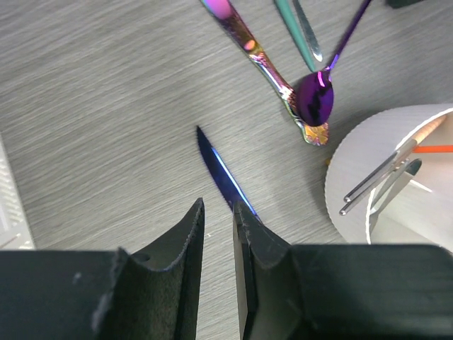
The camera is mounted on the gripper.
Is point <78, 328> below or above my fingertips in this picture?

below

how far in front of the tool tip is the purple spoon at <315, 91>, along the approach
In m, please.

approx. 0.127 metres

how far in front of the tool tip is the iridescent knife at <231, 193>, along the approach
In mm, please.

approx. 78 millimetres

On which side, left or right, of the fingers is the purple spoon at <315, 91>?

right

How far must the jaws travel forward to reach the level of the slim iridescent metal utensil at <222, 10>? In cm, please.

approx. 18.0 centimetres

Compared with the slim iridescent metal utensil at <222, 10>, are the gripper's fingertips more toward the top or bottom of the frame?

bottom

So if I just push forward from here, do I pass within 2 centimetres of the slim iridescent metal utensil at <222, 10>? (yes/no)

no

